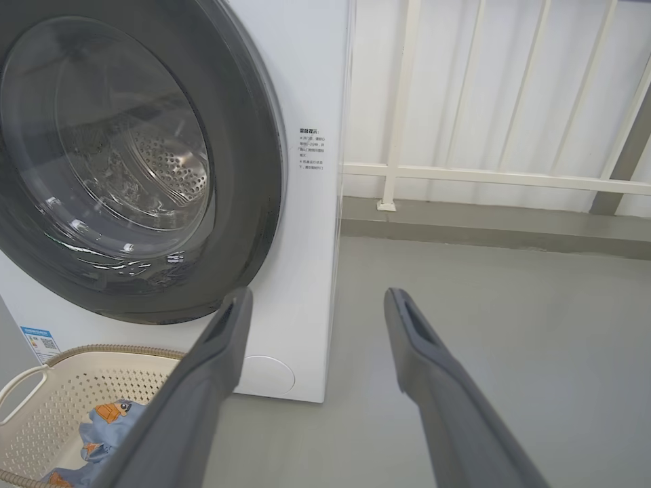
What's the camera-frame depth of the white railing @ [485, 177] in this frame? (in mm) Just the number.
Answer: 1207
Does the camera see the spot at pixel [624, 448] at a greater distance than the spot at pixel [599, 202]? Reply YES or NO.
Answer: NO
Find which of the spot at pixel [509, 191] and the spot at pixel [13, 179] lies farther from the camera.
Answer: spot at pixel [509, 191]
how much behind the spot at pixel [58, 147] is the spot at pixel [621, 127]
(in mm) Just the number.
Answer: 672
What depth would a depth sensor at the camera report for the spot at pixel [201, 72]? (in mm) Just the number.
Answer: 322
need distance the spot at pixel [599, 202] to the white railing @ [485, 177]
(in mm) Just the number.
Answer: 498
